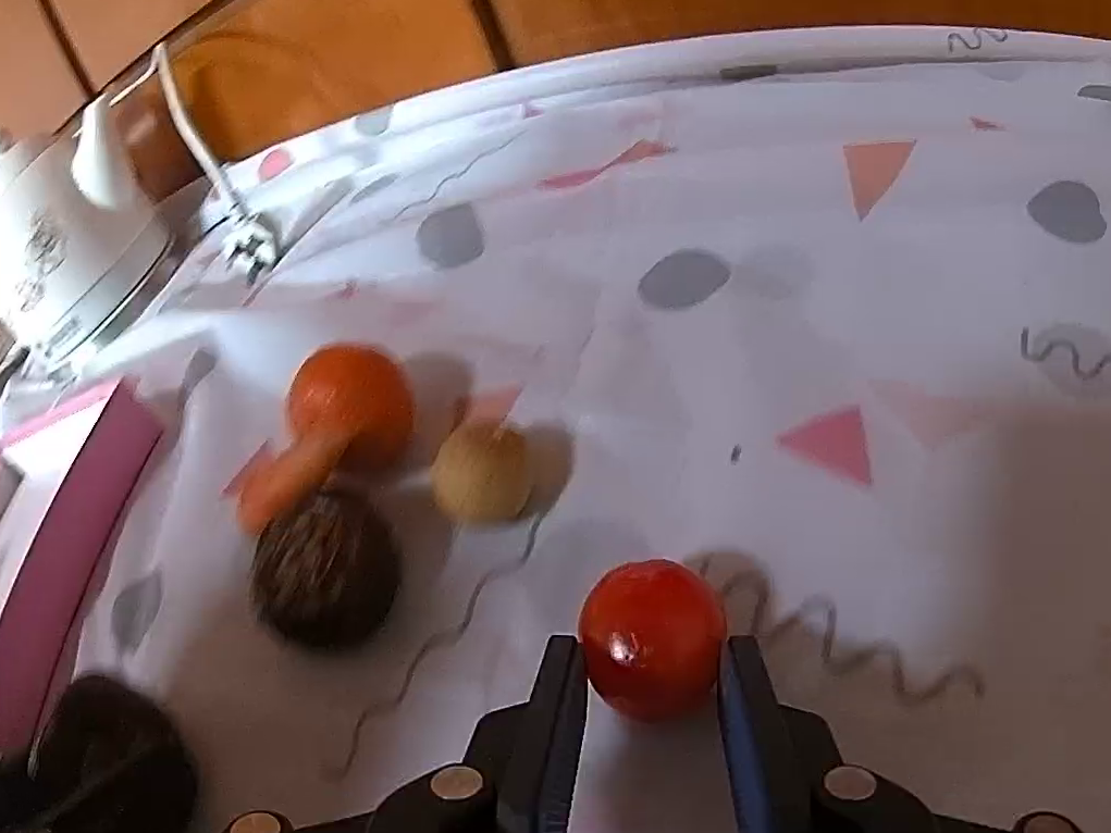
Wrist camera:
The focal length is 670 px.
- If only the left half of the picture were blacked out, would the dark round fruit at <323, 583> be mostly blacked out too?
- Yes.
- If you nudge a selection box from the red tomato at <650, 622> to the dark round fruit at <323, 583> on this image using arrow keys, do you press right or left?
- Left.
